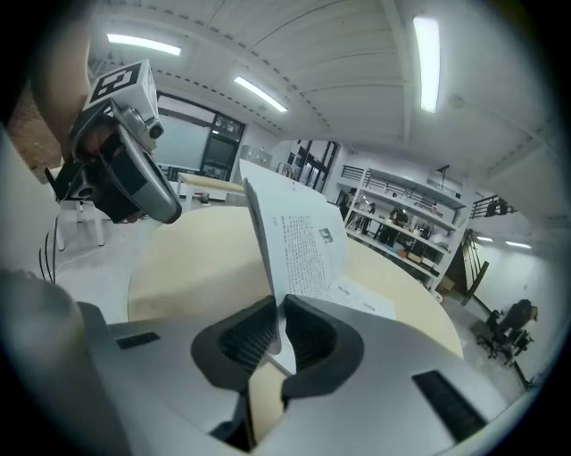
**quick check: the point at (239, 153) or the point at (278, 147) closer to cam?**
The point at (239, 153)

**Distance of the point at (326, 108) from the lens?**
2.20 m

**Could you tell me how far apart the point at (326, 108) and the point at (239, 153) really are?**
2.75 m

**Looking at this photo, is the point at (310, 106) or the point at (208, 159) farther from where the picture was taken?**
The point at (208, 159)

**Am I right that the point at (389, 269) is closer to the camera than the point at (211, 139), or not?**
Yes

